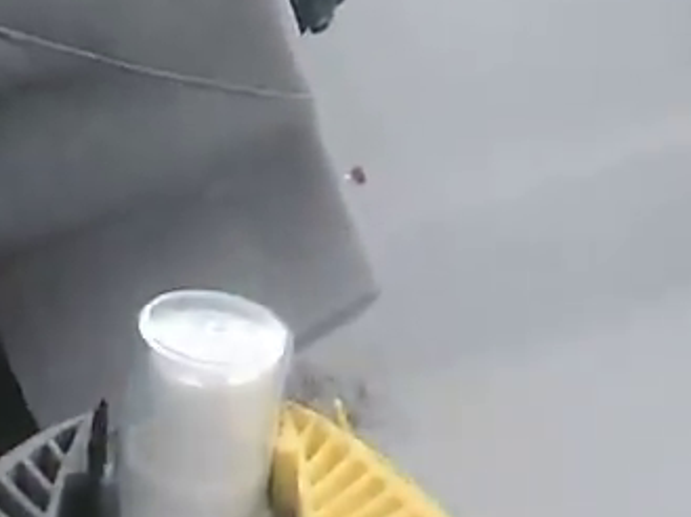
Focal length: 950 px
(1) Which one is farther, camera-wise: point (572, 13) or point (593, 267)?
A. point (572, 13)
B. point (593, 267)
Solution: A.
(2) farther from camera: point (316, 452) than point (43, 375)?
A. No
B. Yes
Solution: A.
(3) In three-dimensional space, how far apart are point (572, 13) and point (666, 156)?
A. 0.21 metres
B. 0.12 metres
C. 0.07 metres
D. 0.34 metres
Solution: D.
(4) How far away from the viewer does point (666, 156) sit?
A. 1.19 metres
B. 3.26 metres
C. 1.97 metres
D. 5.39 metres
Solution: C.
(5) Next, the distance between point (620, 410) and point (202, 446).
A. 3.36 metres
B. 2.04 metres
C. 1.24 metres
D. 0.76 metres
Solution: C.
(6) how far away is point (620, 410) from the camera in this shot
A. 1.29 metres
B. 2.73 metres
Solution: A.
